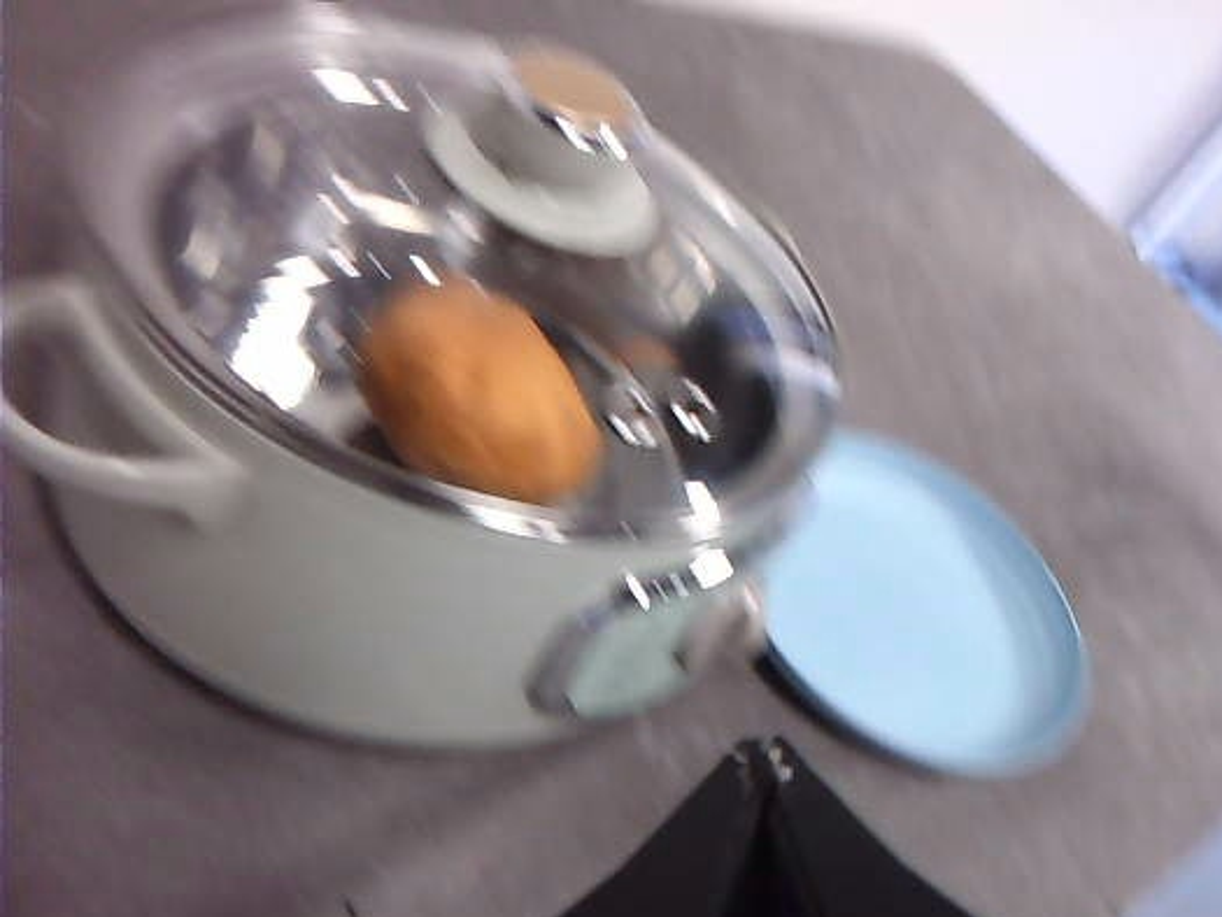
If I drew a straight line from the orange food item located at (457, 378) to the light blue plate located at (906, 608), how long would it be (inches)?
Around 10.4 in.
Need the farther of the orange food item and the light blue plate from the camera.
The light blue plate.
